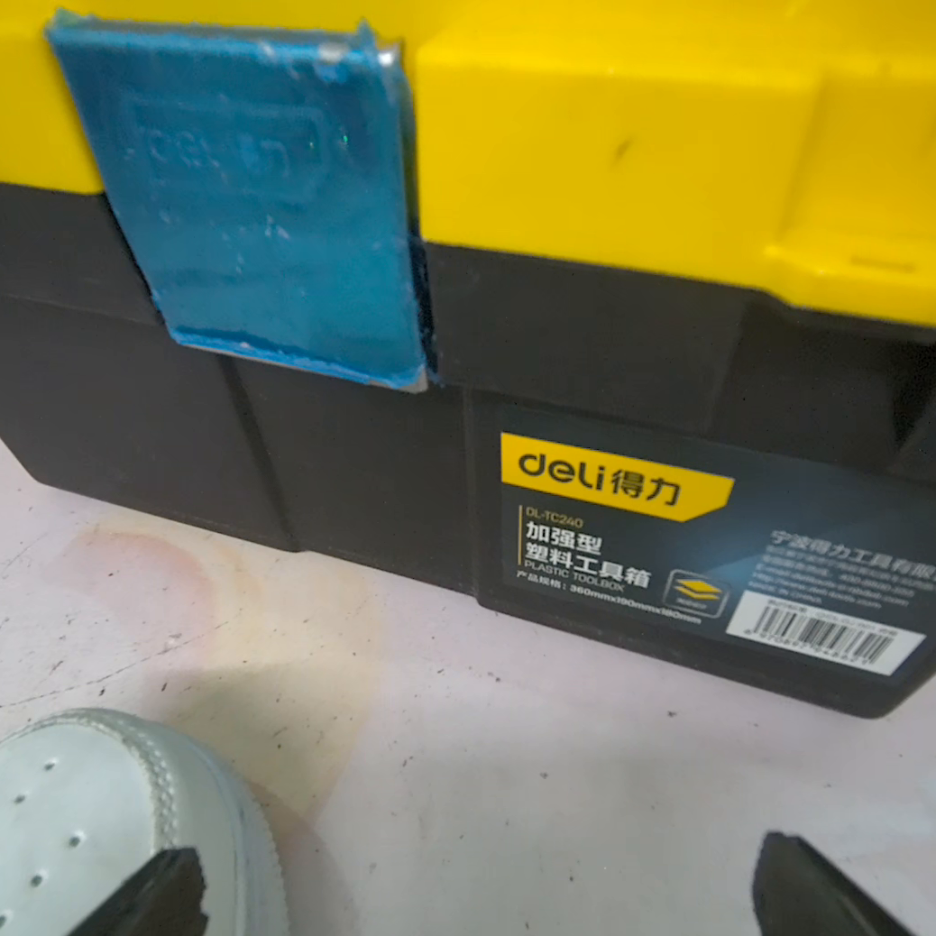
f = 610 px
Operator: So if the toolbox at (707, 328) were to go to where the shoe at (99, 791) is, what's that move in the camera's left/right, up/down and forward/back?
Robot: left 117 mm, then down 82 mm, then forward 25 mm
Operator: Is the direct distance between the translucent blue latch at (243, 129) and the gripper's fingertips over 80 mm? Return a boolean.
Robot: true
